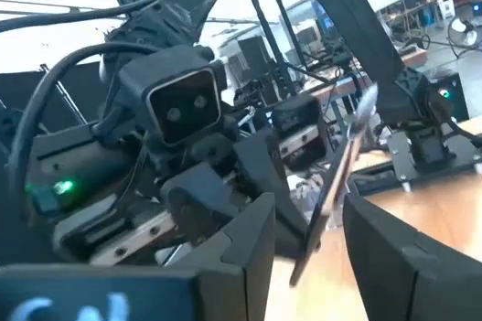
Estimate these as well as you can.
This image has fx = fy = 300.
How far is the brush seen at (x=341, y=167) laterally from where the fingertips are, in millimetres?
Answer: 20mm to the right.
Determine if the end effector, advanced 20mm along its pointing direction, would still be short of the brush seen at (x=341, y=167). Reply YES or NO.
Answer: YES.
